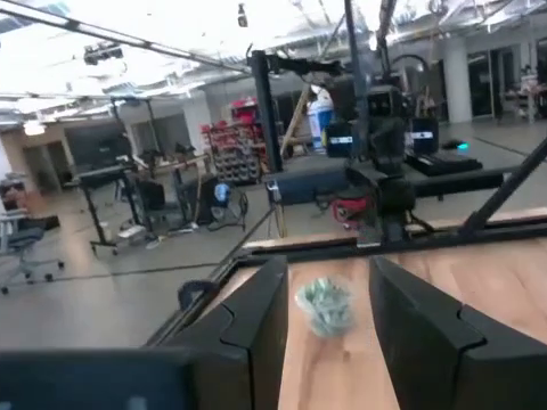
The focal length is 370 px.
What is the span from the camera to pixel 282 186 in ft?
4.721

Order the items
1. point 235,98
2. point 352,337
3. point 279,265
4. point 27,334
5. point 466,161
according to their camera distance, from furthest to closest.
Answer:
point 235,98, point 27,334, point 466,161, point 352,337, point 279,265

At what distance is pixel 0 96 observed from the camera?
4.960 metres

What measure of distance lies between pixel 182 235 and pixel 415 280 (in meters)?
4.231

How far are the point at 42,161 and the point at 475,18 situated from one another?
6.040 metres

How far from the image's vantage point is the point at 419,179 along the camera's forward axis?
1.320 meters

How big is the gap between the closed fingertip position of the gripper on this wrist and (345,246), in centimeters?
81.3

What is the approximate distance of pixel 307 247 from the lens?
0.955 meters

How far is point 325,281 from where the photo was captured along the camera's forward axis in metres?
0.585

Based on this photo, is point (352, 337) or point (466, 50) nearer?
point (352, 337)

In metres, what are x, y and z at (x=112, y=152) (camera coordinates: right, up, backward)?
(-2.016, 0.663, -4.758)

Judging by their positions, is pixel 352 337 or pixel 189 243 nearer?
pixel 352 337

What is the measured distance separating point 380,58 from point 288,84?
1.243 meters

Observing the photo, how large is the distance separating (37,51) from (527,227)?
229.34 inches

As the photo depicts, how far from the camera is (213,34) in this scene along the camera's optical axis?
197.55 inches

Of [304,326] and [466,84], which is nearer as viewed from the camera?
[304,326]

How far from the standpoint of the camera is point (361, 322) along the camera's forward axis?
1.895ft

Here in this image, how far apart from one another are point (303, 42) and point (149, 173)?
2.738 m

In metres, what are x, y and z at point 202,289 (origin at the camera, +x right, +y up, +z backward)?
(-0.156, -0.188, -0.825)

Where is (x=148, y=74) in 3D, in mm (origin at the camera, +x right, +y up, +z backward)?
(-1709, 1795, -5192)

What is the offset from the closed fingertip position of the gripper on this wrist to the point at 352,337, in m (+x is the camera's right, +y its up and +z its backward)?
(0.103, -0.181, -0.441)

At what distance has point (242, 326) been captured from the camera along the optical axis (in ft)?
0.215

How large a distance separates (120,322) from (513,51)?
17.765 feet

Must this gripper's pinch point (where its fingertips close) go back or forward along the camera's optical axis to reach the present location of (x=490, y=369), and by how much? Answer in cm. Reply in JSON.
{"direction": "back", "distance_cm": 6.0}

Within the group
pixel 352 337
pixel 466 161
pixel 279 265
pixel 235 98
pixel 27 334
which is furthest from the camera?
pixel 235 98

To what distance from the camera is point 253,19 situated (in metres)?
4.994

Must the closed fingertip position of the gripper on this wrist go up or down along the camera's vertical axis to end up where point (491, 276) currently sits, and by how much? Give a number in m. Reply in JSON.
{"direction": "down", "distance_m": 0.110}
